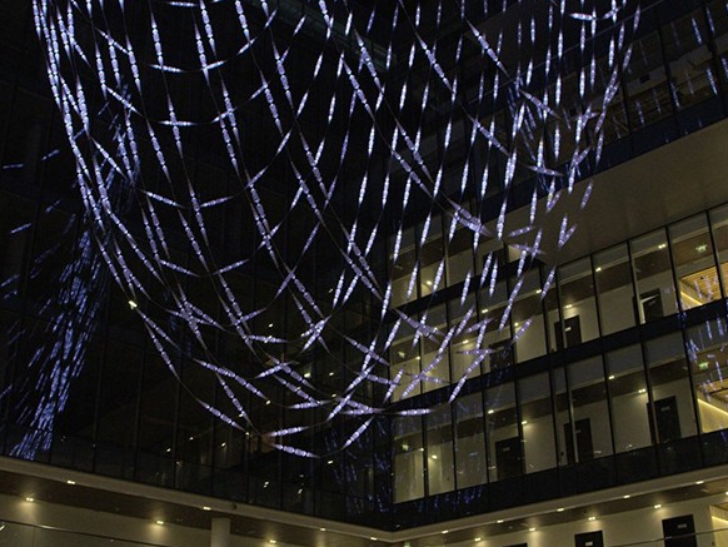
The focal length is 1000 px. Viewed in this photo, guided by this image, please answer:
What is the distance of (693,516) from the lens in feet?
90.6

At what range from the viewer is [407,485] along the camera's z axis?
1306 inches

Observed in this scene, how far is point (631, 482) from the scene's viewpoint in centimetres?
2736

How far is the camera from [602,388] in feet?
98.1

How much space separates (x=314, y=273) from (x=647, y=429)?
1225cm

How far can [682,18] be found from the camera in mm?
27521

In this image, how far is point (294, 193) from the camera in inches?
1340

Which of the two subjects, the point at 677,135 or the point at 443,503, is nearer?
the point at 677,135

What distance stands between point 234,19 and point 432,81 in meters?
7.53

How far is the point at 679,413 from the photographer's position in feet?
91.7

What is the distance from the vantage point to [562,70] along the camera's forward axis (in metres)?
30.7

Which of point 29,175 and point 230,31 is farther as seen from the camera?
point 230,31

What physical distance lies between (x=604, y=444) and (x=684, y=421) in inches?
108

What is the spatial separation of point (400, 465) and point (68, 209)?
1384 cm

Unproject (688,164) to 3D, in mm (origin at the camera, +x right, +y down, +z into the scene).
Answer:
(8762, -2945, 27542)

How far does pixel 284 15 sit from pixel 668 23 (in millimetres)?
13684

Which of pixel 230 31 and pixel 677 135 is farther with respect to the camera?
pixel 230 31

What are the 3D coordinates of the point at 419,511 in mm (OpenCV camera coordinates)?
(1770, 7595, 32175)

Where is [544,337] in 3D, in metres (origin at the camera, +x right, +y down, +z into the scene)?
(5.71, 2.02, 32.03)

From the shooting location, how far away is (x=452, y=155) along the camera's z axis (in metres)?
35.2

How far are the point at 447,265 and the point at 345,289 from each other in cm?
387
